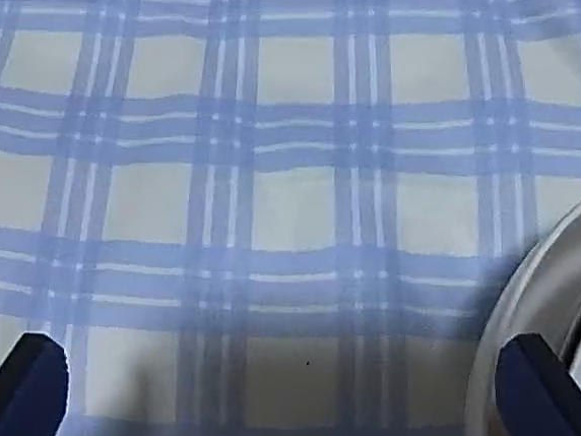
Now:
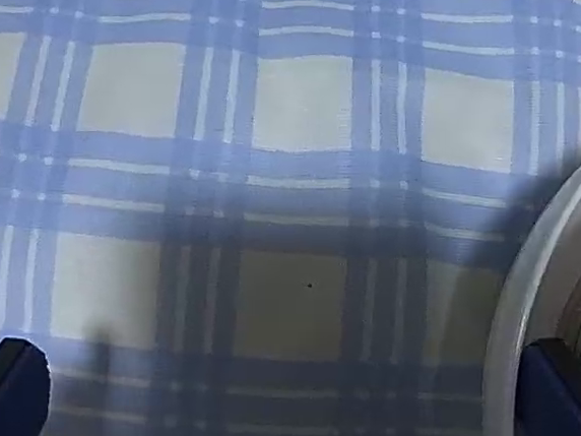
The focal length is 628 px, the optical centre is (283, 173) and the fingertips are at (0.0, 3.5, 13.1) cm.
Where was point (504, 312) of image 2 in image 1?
[477, 376]
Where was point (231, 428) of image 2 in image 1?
out of view
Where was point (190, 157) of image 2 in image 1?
[200, 259]
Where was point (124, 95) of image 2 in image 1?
[141, 208]
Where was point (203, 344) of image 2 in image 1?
[218, 417]
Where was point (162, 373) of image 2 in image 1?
out of view
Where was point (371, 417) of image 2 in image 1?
out of view
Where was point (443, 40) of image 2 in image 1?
[412, 146]
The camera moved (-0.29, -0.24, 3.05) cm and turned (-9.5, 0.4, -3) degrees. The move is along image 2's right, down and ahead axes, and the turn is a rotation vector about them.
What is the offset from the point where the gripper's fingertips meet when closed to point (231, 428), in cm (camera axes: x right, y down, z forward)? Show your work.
Match in image 1: out of view, so can't triangulate
Estimated depth ≈ 15.6 cm
Right of the camera ≈ -1.4 cm
Down from the camera ≈ 6.7 cm
From the fingertips = (right, down, depth) − fingertips = (-1.4, 6.7, 15.6) − (0.0, 3.5, 13.1) = (-1.4, 3.2, 2.5) cm
Between the fingers? no
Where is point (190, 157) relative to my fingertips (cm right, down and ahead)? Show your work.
Match in image 1: (200, 259)
Lens distortion: small
Without the rotation = (200, 259) rotated by (9.5, -0.4, 3) degrees = (195, 150)
Disparity in y = 150 − 157 = -7 px, too small to triangulate
Estimated depth ≈ 17.3 cm
Right of the camera = (x − centre x) × depth ÷ focal length = (190 − 283) × 17.3 ÷ 628 = -2.6 cm
Down from the camera = (y − centre y) × depth ÷ focal length = (157 − 173) × 17.3 ÷ 628 = -0.4 cm
From the fingertips = (right, down, depth) − fingertips = (-2.6, -0.4, 17.3) − (0.0, 3.5, 13.1) = (-2.6, -3.9, 4.2) cm
Between the fingers? no
